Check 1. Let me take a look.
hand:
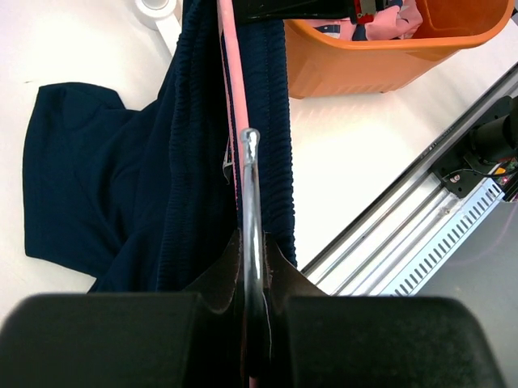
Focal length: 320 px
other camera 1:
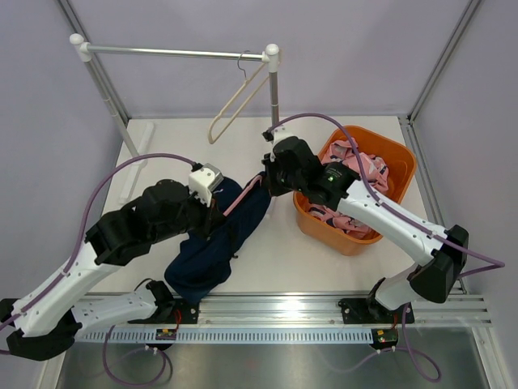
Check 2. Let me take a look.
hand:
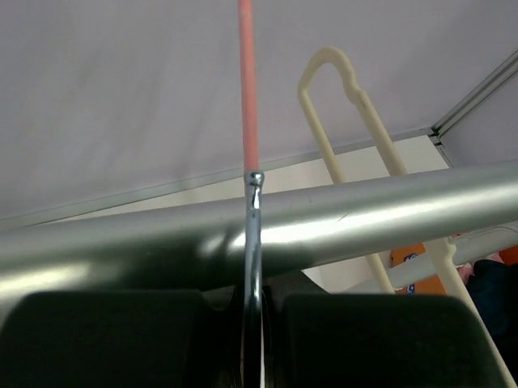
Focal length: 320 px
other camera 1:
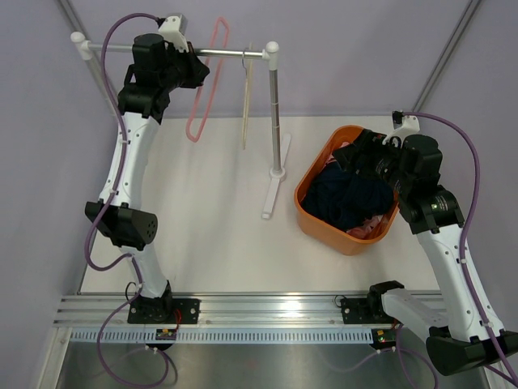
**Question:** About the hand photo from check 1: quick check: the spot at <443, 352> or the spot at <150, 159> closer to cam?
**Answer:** The spot at <443, 352>

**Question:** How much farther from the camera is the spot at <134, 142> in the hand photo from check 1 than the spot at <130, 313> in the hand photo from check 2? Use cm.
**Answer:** 37.2 cm

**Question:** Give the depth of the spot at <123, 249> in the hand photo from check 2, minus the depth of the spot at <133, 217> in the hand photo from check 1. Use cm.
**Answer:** -30.3 cm

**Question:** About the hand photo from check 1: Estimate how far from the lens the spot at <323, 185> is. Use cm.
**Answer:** 45.5 cm

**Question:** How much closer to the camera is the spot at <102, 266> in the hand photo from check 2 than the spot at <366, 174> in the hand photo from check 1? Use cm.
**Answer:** 38.5 cm

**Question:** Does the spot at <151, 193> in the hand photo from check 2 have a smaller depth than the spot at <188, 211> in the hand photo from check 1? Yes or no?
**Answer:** No

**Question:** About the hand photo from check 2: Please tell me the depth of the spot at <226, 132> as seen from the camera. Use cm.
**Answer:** 53.2 cm

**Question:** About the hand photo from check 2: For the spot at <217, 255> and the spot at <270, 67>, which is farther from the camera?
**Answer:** The spot at <270, 67>

